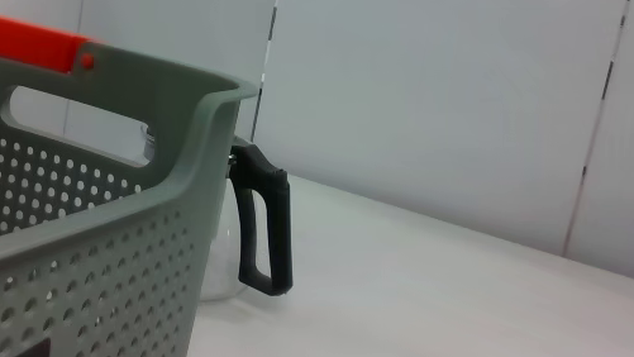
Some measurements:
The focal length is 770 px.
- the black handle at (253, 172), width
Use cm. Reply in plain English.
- The width of the black handle at (253, 172) is 4.0 centimetres.
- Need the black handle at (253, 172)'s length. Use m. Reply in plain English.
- The object referred to as the black handle at (253, 172) is roughly 0.108 metres long.
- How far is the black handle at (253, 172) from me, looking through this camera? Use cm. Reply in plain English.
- Seen from the camera, the black handle at (253, 172) lies at a depth of 55.4 centimetres.
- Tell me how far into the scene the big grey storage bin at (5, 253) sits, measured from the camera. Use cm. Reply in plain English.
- The depth of the big grey storage bin at (5, 253) is 22.4 centimetres.
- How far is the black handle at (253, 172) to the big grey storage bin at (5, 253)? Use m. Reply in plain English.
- The distance from the black handle at (253, 172) to the big grey storage bin at (5, 253) is 0.340 metres.
